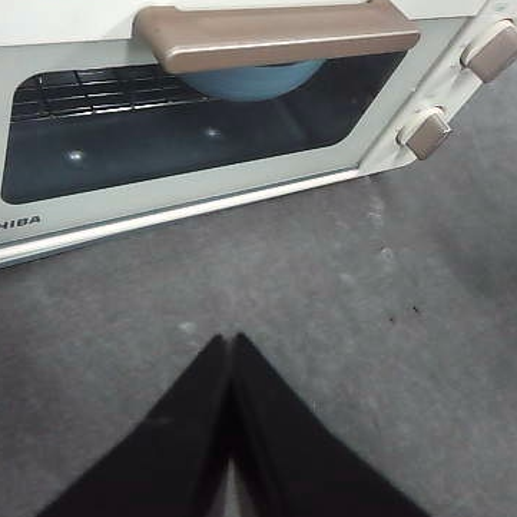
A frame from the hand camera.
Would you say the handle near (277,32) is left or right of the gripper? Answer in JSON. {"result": "right"}
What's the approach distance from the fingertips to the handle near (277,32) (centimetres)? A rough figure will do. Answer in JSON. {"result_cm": 16}
